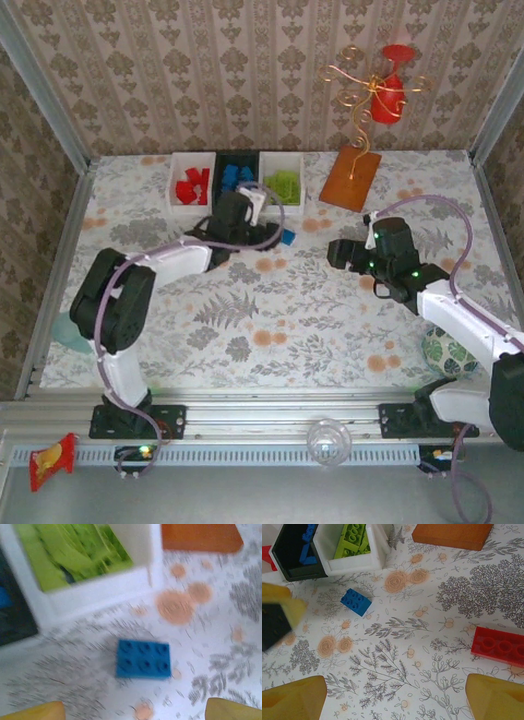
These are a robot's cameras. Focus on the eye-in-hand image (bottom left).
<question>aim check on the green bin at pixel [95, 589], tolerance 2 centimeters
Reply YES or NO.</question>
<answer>NO</answer>
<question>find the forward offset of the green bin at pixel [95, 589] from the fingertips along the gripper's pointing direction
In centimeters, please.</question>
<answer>roughly 9.7 centimeters</answer>
